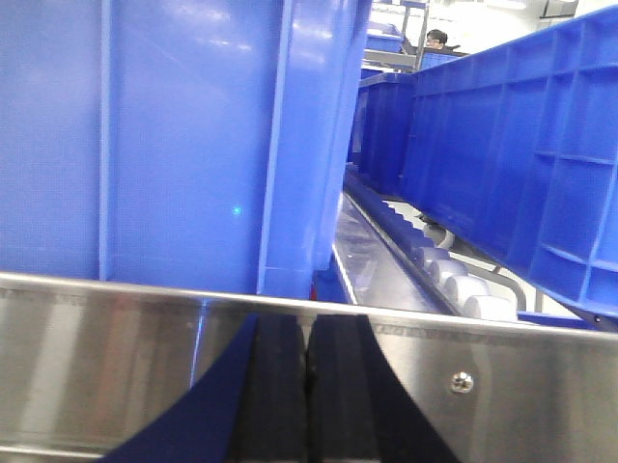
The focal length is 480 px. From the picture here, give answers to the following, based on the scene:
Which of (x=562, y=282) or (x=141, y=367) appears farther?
(x=562, y=282)

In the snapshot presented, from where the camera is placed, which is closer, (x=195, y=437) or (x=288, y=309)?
(x=195, y=437)

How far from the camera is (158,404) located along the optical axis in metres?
0.198

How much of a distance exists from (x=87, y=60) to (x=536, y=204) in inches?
10.34

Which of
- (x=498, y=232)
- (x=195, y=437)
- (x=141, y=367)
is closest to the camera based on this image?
(x=195, y=437)

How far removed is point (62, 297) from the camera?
0.178 meters

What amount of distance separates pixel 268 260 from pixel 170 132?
0.237 ft

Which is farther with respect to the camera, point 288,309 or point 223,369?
point 288,309

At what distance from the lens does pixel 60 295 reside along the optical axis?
0.178 meters

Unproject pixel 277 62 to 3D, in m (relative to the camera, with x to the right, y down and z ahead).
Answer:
(-0.007, -0.061, 0.200)

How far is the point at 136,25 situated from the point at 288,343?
6.02 inches

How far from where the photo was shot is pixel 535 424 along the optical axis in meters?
0.200

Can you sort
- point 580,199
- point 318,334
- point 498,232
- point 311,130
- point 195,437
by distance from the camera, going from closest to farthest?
point 195,437, point 318,334, point 311,130, point 580,199, point 498,232

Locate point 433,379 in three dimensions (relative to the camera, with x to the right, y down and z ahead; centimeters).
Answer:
(5.4, 6.7, 18.7)

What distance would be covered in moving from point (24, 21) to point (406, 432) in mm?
197

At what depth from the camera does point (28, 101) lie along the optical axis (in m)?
0.194

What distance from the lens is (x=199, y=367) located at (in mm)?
196

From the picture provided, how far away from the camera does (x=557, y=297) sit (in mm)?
268

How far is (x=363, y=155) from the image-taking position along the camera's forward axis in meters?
0.739

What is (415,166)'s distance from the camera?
0.535 meters

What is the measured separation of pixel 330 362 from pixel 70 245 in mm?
164

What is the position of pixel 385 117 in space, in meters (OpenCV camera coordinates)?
(0.123, -0.123, 0.646)

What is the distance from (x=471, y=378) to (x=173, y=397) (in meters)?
0.123
